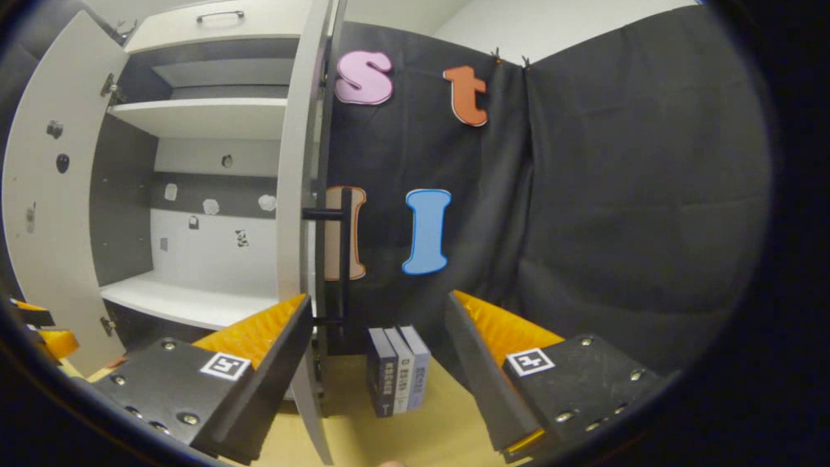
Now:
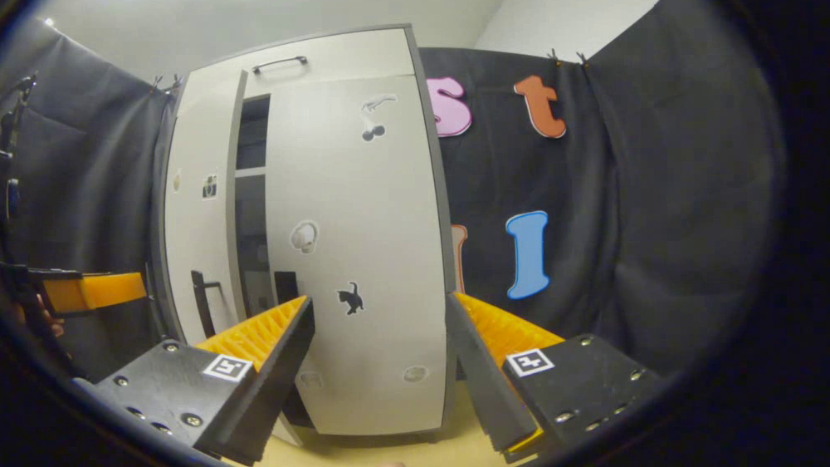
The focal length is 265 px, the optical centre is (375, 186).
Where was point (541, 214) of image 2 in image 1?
[444, 194]
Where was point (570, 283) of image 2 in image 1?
[469, 268]
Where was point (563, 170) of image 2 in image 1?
[476, 157]
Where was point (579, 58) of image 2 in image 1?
[523, 61]
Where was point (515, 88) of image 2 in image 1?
[444, 74]
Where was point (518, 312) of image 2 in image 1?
[412, 288]
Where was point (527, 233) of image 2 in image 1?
[427, 209]
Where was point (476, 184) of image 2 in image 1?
[381, 154]
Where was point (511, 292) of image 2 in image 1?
[406, 267]
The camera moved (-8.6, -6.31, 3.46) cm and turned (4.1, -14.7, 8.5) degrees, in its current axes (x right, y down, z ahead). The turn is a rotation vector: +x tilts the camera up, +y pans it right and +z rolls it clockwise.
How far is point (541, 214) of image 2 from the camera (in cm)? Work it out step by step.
Same point in image 1: (444, 194)
Lens distortion: too large to triangulate
Depth by eye ≈ 71.5 cm
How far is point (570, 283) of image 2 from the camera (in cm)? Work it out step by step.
Same point in image 1: (469, 268)
Lens distortion: too large to triangulate
Depth by eye ≈ 66.2 cm
